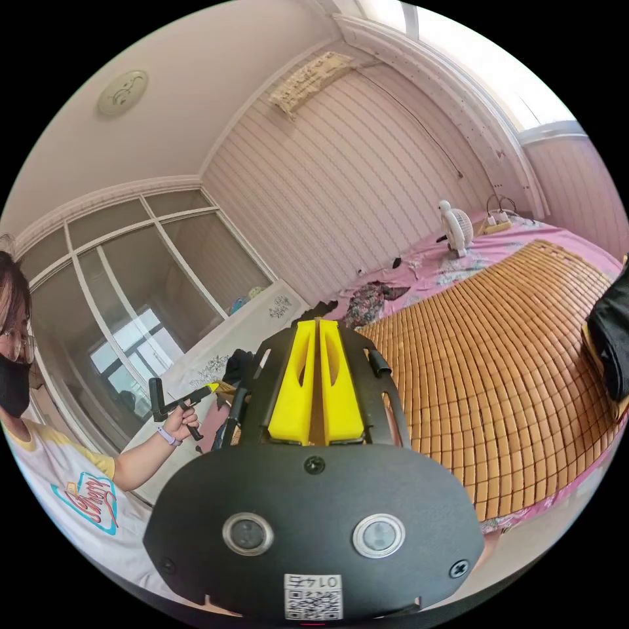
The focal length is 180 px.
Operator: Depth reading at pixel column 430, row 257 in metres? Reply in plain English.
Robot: The range from the camera to pixel column 430, row 257 is 1.11 metres.
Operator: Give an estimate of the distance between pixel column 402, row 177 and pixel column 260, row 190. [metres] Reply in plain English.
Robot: Pixel column 402, row 177 and pixel column 260, row 190 sit about 1.59 metres from each other.
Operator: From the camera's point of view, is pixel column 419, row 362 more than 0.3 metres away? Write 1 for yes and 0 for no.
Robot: 1
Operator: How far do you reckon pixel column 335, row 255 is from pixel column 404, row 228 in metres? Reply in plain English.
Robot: The distance of pixel column 335, row 255 from pixel column 404, row 228 is about 0.78 metres.
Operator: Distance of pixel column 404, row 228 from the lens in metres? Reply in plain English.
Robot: Pixel column 404, row 228 is at a depth of 1.57 metres.
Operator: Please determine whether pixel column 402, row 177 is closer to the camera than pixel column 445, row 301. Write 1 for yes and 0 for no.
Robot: 0
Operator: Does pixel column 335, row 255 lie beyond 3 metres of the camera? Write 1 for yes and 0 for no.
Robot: 0
